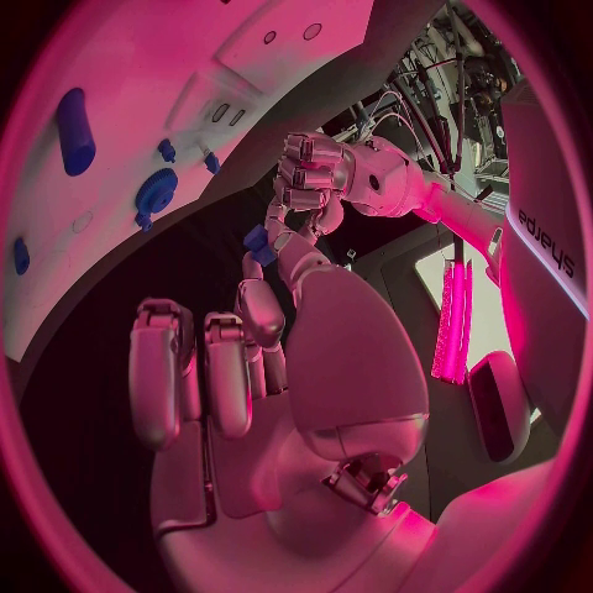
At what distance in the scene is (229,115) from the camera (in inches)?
5.65

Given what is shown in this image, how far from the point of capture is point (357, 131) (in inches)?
41.54

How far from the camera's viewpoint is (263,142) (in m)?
0.319

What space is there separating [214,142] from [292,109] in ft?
0.562

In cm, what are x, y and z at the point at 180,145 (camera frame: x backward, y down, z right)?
(-13.4, -13.8, -12.7)

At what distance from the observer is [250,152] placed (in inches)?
12.54

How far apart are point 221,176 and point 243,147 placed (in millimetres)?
83

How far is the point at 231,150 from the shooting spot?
0.243 meters

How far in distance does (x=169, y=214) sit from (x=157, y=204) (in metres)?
0.130

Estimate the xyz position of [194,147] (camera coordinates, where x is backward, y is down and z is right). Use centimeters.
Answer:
(-15.8, -15.2, -12.5)

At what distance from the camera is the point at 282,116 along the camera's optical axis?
251 millimetres

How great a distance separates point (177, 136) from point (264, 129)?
19.9cm

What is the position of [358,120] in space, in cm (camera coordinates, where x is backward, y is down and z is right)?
(-94.1, -107.5, 50.8)

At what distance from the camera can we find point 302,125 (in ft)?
1.175

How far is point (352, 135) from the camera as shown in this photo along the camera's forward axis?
112.3 centimetres

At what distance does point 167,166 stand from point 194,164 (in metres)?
0.058

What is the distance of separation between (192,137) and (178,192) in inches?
4.27

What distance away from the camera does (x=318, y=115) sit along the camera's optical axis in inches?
13.82
